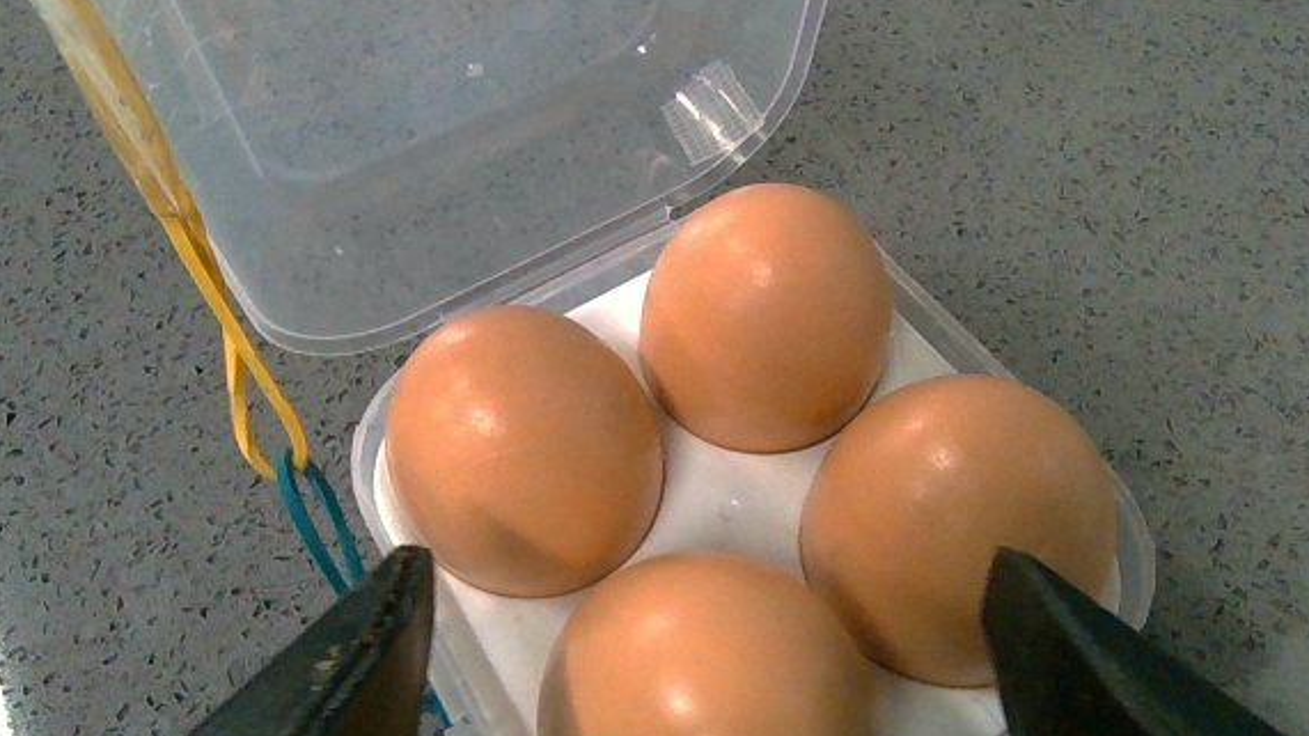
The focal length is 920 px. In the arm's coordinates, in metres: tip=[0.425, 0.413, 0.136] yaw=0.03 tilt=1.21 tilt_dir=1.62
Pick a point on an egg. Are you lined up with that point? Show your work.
Egg: at (769, 303)
Spot straight below the gripper: (690, 614)
Offset right in the image ≈ 0.013 m
Offset up in the image ≈ 0.048 m
Image right, in the arm's axes = (cos(yaw), sin(yaw)) = (cos(0.03), sin(0.03)) = (1.000, 0.030)
Image up, in the arm's axes = (-sin(yaw), cos(yaw)) = (-0.030, 1.000)
Move = offset right × image right + offset up × image up = 0.013 × (1.000, 0.030) + 0.048 × (-0.030, 1.000) = (0.012, 0.048) m
New position = tip + move = (0.425, 0.413) + (0.012, 0.048) = (0.437, 0.461) m
Distance to move = √(0.012² + 0.048²) = 0.049 m
Lined up (within 0.02 m)? 0.049 ≥ 0.02, so no
